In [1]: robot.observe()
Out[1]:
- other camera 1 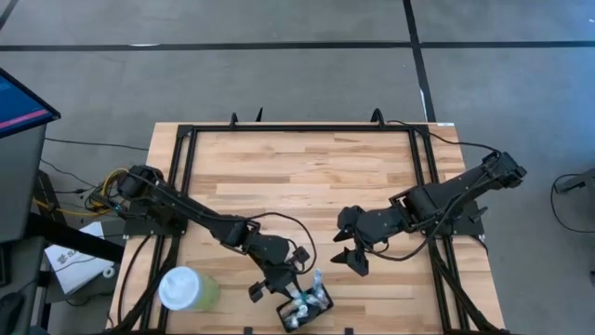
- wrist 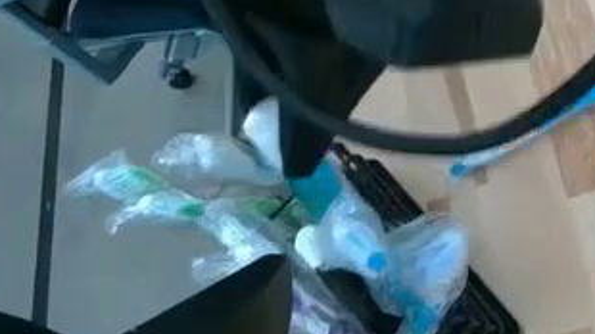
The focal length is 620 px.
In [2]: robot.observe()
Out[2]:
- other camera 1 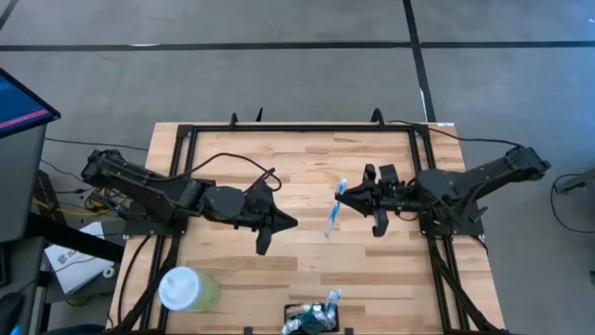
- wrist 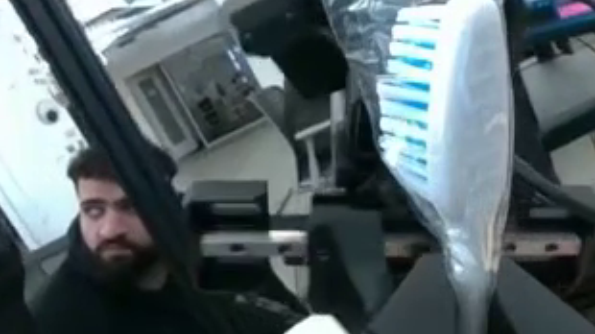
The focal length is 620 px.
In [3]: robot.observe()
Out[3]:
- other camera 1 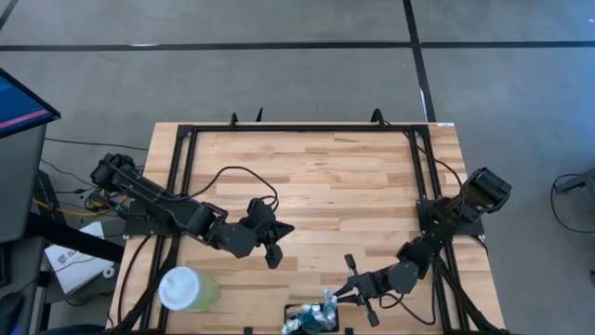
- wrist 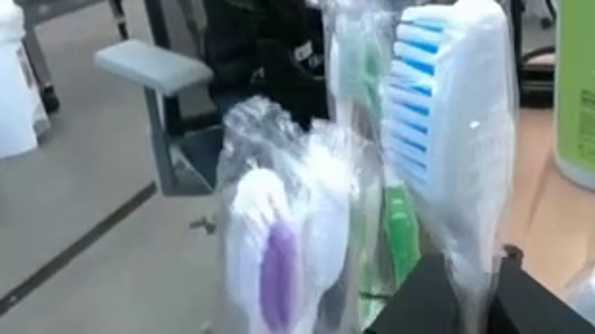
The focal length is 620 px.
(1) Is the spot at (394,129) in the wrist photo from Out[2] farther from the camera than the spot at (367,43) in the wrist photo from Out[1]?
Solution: No.
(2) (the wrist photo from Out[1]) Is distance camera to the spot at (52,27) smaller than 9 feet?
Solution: Yes.
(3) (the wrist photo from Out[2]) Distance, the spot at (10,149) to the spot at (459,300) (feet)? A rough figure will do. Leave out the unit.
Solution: 15
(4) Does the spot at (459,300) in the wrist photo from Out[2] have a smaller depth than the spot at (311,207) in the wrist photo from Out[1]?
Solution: Yes.
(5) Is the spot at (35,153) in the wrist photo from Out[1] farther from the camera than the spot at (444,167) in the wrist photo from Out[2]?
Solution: Yes.
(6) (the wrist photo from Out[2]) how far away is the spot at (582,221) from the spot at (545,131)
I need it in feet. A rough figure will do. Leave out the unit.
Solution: 3
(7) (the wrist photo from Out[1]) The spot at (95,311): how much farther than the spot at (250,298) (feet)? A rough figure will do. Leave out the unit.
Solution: 6
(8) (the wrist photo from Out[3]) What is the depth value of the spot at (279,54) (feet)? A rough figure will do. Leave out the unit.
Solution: 2
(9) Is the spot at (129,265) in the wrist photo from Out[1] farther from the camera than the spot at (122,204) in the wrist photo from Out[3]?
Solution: No.
